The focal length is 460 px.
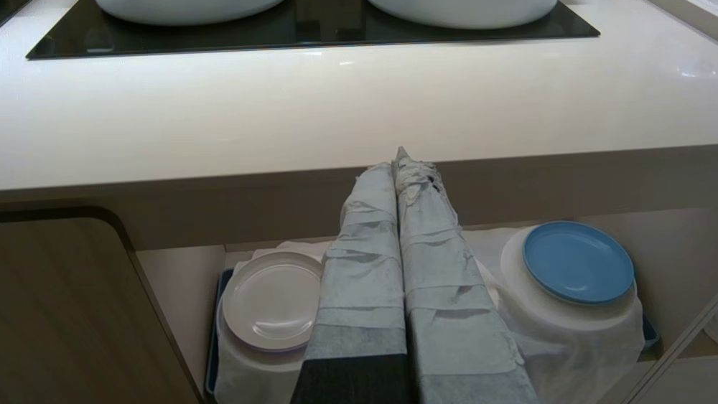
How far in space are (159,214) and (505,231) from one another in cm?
68.9

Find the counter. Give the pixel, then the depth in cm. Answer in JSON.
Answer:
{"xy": [326, 105], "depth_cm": 51.5}

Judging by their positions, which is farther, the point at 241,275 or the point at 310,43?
the point at 241,275

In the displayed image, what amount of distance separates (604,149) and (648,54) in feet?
0.886

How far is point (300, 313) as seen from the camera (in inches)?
31.09

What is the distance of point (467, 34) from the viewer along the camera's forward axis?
0.667m

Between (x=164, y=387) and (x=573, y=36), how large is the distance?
76.9cm

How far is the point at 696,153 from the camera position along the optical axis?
1.551 ft

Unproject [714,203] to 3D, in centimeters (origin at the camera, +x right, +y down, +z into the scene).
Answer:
(41.3, 0.2, 53.4)

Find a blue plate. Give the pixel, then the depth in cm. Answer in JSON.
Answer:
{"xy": [577, 261], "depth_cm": 87.0}

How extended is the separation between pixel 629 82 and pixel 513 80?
0.143 metres

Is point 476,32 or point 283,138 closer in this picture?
point 283,138

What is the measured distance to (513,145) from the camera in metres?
0.460

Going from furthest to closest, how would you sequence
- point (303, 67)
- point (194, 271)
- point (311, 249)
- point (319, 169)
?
point (311, 249)
point (194, 271)
point (303, 67)
point (319, 169)

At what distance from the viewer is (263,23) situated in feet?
2.240

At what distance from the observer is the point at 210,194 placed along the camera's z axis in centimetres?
43.2

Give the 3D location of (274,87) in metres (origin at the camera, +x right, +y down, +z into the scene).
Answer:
(-0.099, -0.133, 0.542)

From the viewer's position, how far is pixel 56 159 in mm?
434

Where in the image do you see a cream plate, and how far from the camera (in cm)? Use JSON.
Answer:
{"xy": [271, 301], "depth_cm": 80.4}

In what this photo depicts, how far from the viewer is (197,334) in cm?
71.1
